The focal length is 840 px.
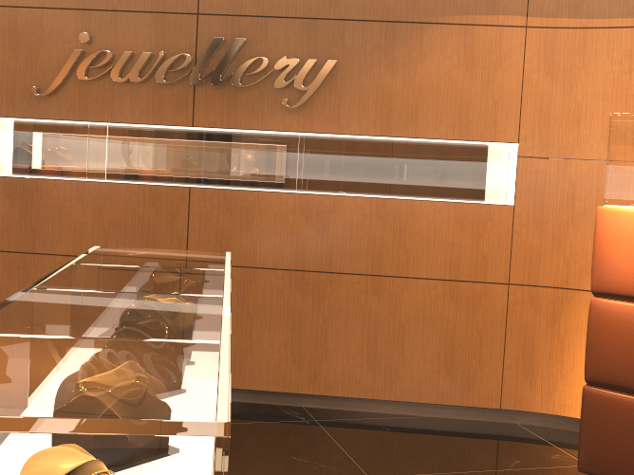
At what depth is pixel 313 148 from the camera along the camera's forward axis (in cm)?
555

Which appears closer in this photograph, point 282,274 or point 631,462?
point 631,462

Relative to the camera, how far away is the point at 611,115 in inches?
177

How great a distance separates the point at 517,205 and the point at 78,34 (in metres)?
3.13

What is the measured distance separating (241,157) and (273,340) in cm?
125

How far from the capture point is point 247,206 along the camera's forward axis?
18.4 feet

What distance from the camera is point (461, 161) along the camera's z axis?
18.0 feet

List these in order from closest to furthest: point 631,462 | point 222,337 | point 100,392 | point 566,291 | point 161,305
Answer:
1. point 100,392
2. point 222,337
3. point 161,305
4. point 631,462
5. point 566,291

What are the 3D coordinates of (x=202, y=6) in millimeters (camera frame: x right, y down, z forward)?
(-757, -1533, 5535)

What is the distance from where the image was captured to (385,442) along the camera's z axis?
5087 millimetres

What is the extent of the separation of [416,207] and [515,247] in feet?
2.29

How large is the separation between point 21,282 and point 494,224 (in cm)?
322

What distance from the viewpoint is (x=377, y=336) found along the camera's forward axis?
5604 mm

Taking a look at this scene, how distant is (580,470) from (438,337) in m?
1.29

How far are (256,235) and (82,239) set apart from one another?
120cm

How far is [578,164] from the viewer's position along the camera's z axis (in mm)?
5364

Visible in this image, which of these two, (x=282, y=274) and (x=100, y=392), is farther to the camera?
(x=282, y=274)

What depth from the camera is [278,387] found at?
5687mm

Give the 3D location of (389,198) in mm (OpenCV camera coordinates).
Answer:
(477, -256, 5533)

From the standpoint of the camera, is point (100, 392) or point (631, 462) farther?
point (631, 462)

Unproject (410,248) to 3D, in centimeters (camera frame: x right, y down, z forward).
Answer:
(61, 7, 554)

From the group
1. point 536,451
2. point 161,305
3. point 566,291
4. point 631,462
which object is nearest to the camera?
point 161,305

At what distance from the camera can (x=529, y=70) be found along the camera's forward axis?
539 centimetres
